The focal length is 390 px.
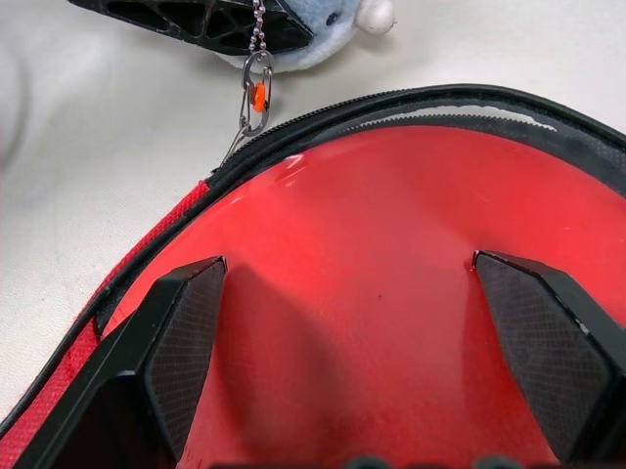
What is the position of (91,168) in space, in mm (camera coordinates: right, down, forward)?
(-87, -26, 153)

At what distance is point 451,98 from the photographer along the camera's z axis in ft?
0.42

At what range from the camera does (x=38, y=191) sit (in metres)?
0.15

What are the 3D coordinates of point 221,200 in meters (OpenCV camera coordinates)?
(-0.026, -0.010, 0.115)

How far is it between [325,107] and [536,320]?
0.09 meters

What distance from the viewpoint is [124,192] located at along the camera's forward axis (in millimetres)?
146

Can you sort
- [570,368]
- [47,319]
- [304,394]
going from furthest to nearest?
1. [47,319]
2. [304,394]
3. [570,368]

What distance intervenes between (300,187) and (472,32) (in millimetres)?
99

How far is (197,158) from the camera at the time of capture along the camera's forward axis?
5.70 inches

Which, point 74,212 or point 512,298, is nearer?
point 512,298

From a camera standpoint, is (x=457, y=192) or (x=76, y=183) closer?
(x=457, y=192)

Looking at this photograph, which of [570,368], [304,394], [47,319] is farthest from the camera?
[47,319]

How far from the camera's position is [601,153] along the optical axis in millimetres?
113

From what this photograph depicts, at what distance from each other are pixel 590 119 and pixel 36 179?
200mm

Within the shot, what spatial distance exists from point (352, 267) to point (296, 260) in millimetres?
15

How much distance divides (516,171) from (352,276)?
56mm

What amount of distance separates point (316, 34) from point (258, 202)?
0.07 meters

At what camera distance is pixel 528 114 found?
0.403ft

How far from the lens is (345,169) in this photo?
11.3 cm

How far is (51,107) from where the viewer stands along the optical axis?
0.558 feet

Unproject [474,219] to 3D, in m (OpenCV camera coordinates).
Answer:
(0.046, -0.004, 0.105)

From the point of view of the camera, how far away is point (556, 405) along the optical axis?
0.230 feet

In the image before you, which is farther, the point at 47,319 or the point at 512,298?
the point at 47,319
